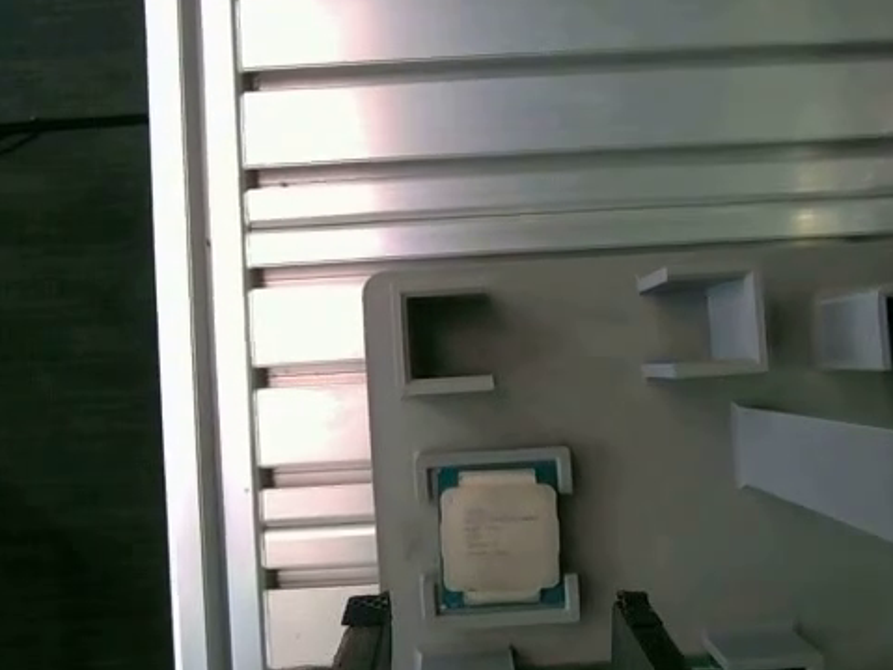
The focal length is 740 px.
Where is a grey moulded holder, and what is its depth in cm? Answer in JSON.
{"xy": [718, 299], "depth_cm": 27.8}
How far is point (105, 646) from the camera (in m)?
1.112
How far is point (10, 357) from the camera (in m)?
1.135
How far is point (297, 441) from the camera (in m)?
0.294
